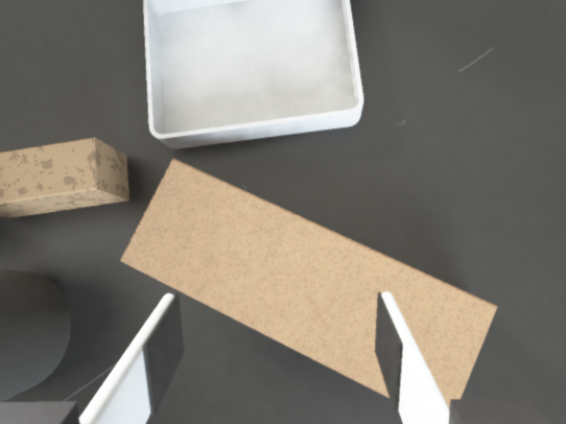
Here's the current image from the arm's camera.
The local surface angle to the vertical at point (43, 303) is 3°.
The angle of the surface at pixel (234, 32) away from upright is 90°.
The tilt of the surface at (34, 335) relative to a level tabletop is 87°.
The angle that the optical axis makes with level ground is 79°.
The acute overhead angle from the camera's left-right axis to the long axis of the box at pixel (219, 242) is 26°.
